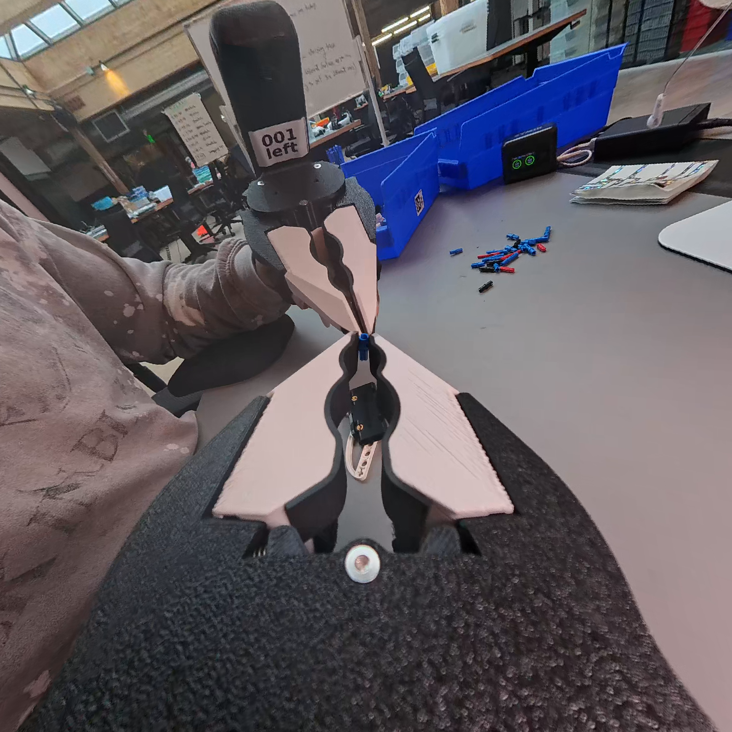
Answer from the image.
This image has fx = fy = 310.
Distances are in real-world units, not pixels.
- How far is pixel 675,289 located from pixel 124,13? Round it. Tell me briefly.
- Close to 301 in.
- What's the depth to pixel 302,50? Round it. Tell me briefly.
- Its depth is about 73 in.
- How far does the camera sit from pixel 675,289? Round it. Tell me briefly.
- I'd estimate 9 in.
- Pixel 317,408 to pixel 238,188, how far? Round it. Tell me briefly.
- Roughly 190 in in a straight line.
